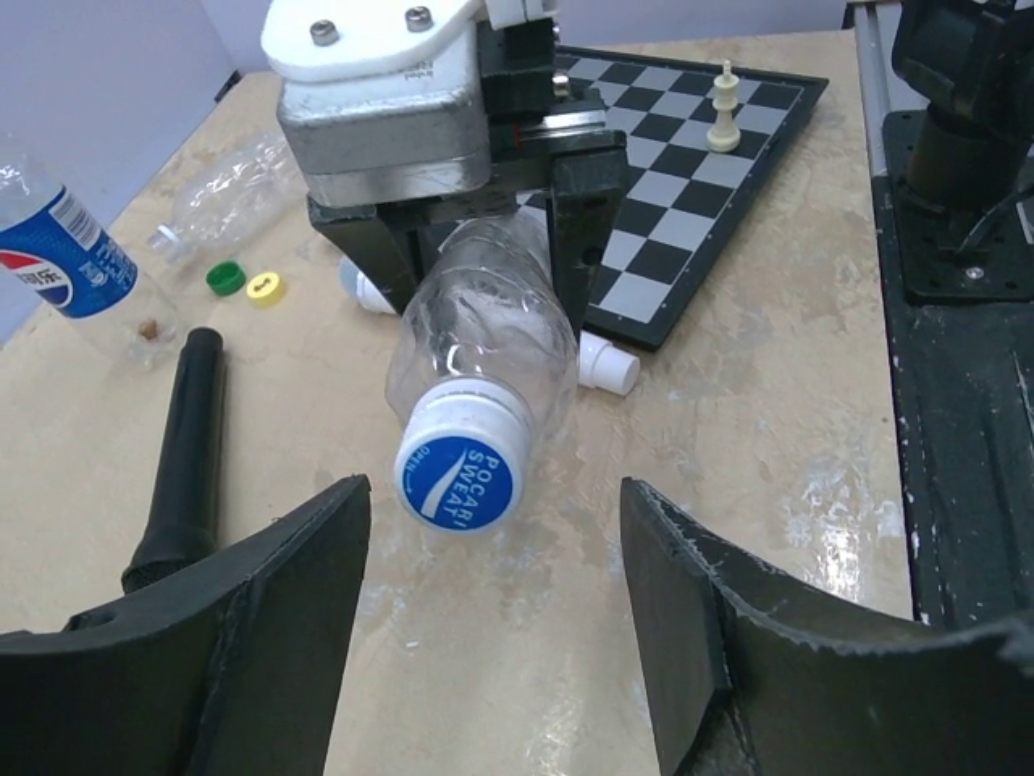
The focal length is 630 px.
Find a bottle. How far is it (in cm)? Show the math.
Pixel: (58, 251)
Edges: (38, 293), (101, 227)
Size in the image = sqrt((101 - 38)^2 + (293 - 227)^2) = 91 px
Real size ≈ 6.0 cm
Distance = focal length * real size / size in the image = 630 * 6.0 / 91 = 41.5 cm
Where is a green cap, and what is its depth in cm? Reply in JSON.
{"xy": [223, 278], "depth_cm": 53.5}
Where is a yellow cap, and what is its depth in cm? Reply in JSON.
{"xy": [267, 290], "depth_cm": 50.8}
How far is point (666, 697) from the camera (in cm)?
10.6
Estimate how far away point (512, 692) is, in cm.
30.4
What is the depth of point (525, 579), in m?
0.34
